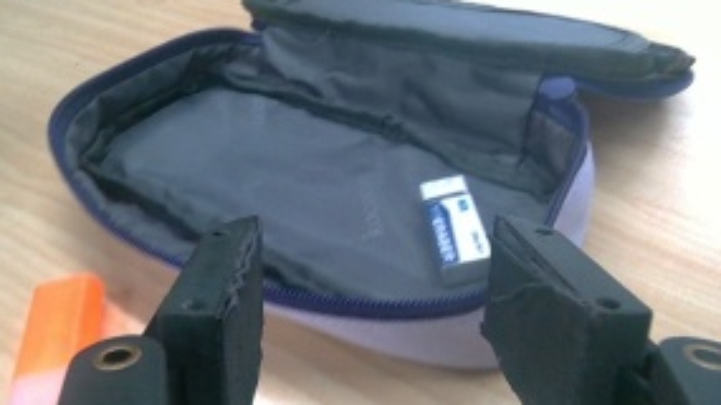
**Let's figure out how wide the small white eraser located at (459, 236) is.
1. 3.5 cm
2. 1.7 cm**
2. 1.7 cm

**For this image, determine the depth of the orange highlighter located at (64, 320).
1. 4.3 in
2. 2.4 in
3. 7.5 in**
3. 7.5 in

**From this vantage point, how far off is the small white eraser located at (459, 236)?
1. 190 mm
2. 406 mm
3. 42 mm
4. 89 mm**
1. 190 mm

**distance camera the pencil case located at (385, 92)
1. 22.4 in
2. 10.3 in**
2. 10.3 in

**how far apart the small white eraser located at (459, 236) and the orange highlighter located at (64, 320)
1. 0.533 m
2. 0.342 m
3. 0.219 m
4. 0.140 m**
4. 0.140 m

